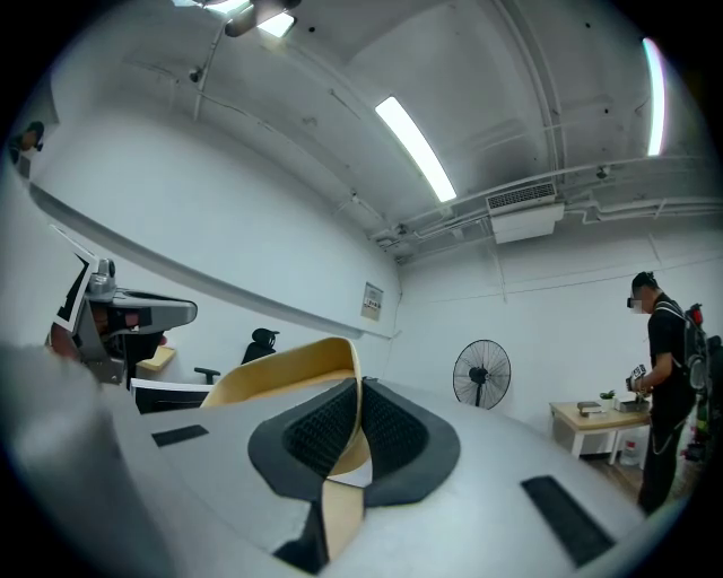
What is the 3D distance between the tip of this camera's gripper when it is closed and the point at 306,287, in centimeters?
196.0

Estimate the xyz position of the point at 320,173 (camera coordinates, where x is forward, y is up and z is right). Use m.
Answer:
(1.884, 1.508, -0.532)

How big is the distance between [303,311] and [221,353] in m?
0.970

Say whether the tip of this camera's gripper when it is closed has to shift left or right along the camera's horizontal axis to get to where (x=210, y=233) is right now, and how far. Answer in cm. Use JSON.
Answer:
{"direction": "left", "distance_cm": 143.1}

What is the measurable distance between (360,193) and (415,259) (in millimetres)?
1693

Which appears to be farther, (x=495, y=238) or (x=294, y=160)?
(x=495, y=238)

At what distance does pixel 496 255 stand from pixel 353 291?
7.455ft

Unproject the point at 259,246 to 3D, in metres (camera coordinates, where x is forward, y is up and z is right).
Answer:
(1.596, 0.467, -1.078)

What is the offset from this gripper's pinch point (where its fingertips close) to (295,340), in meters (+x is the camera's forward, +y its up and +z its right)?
(1.797, -0.536, -0.784)

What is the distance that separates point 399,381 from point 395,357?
16.11 inches

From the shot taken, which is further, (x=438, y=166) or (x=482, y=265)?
(x=482, y=265)

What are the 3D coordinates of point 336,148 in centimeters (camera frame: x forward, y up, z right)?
(172.4, 176.7, -31.9)

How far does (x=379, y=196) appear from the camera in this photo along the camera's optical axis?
234.4cm

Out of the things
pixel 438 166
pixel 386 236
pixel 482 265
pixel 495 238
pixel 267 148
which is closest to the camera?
pixel 438 166

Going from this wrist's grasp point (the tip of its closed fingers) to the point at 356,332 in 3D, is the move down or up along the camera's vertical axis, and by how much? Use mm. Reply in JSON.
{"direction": "down", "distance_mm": 594}

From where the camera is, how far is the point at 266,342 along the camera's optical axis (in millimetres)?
1316

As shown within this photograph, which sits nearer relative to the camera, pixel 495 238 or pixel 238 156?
pixel 238 156

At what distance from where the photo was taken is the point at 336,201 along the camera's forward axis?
229.8 centimetres

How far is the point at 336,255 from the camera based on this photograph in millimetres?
2304

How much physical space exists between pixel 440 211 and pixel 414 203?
405 millimetres

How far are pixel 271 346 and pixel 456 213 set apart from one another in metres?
2.954

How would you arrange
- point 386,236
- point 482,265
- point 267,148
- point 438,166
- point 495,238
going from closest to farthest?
point 438,166, point 267,148, point 495,238, point 482,265, point 386,236

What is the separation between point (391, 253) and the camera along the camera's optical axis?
3.239 m

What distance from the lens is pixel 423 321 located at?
9.000ft

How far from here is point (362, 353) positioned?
2.554 meters

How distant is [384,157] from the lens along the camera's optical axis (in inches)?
69.29

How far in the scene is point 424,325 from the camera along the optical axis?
8.856 ft
